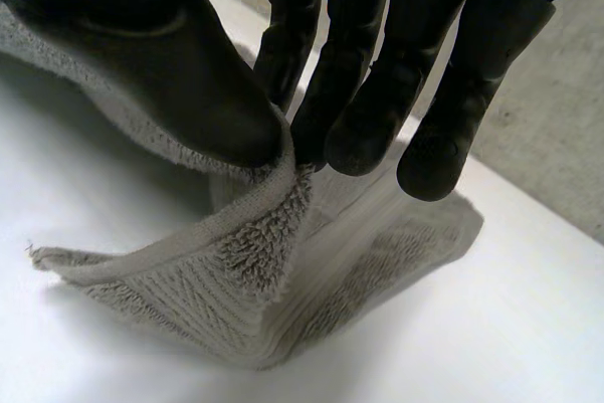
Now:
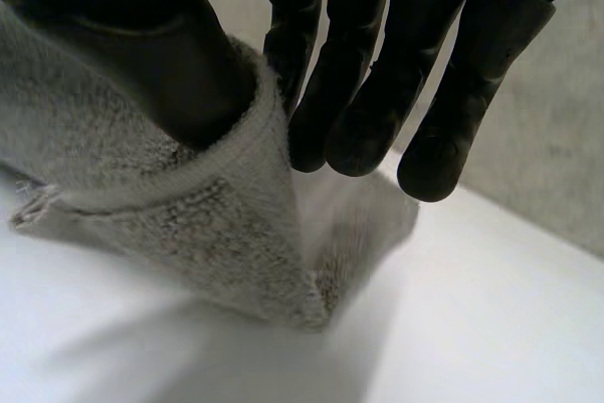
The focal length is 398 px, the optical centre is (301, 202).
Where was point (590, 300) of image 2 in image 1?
out of view
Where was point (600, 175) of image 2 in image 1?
out of view
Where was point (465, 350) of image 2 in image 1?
[500, 399]
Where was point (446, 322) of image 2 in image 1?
[485, 365]
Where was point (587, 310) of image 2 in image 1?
out of view
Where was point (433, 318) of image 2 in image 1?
[471, 358]
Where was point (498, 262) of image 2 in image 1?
[565, 312]
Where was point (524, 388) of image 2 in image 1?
out of view
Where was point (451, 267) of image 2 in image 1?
[506, 308]
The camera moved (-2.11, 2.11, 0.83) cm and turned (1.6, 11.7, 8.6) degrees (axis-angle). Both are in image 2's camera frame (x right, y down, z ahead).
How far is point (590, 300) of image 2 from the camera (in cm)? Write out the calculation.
Same point in image 1: out of view, so can't triangulate
Estimated depth ≈ 43.2 cm
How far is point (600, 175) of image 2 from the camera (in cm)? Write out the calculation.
Same point in image 1: out of view, so can't triangulate
Estimated depth ≈ 54.5 cm
